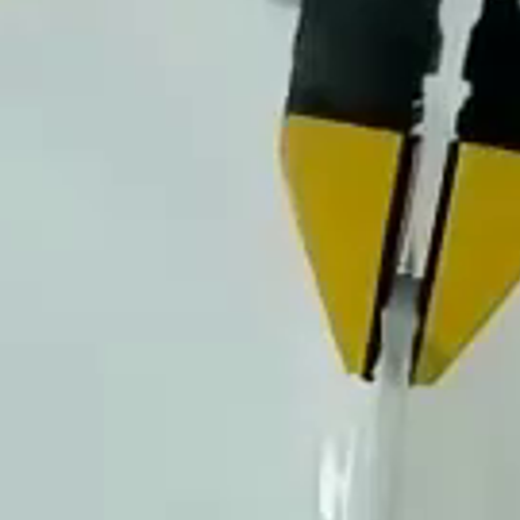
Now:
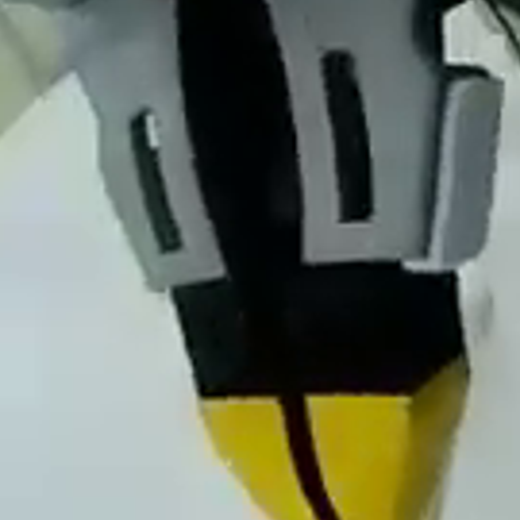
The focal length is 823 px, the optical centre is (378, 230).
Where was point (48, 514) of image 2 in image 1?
[22, 301]
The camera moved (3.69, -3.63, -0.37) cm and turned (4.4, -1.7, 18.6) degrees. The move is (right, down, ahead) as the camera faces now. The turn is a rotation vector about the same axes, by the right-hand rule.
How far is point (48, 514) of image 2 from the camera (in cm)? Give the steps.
Same point in image 1: (22, 301)
Lens distortion: too large to triangulate
Depth by eye ≈ 47.2 cm
